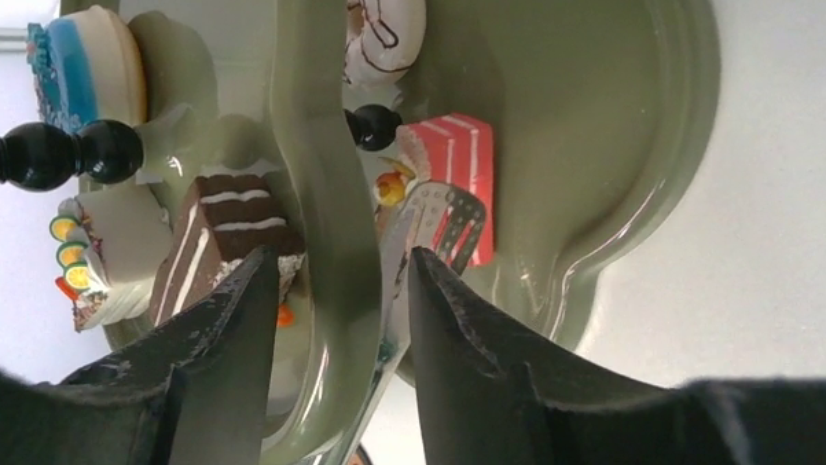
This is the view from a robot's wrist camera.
1. How far should the hand move laterally to line up with the blue-and-white round toy sweet? Measure in centimeters. Digits only. Use signs: + is right.
-10
2. Do you know how far the fingertips are from the red toy cake slice at (444, 142)? Measure in centimeters. Digits only.
10
3. What is the depth gap between the gripper fingertips and the blue-and-white round toy sweet, along the approach direction only? Measure in centimeters. Digits only.
10
